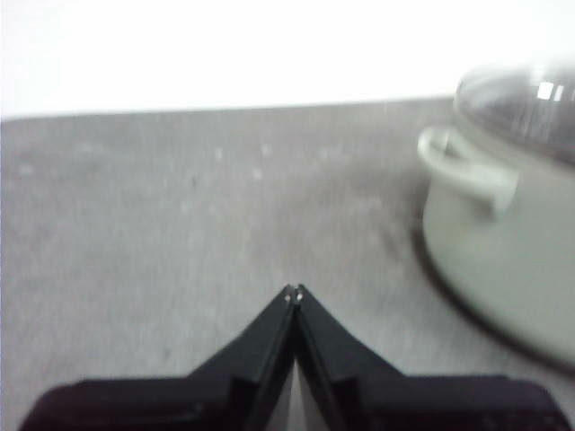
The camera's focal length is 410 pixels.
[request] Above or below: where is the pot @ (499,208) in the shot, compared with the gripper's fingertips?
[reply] In the shot, the pot @ (499,208) is above the gripper's fingertips.
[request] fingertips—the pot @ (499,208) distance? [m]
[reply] Close to 0.162 m.
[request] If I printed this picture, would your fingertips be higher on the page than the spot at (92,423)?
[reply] Yes.
